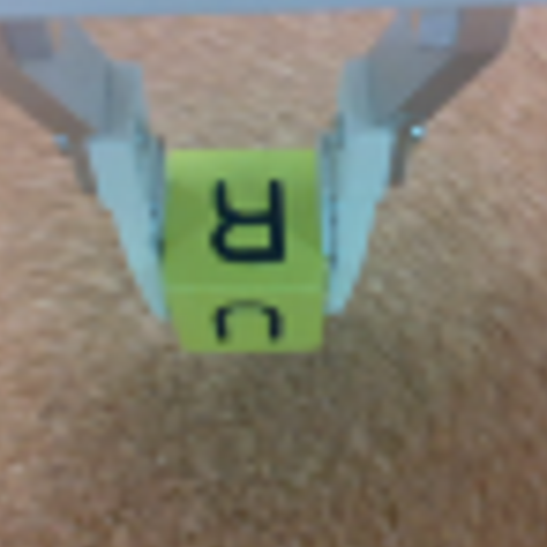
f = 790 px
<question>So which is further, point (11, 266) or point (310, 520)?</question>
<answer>Probably point (11, 266).</answer>
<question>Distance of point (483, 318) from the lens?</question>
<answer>The depth is 234 mm.</answer>
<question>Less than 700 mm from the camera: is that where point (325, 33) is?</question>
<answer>Yes.</answer>
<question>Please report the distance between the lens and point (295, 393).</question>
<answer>The camera is 225 mm from point (295, 393).</answer>
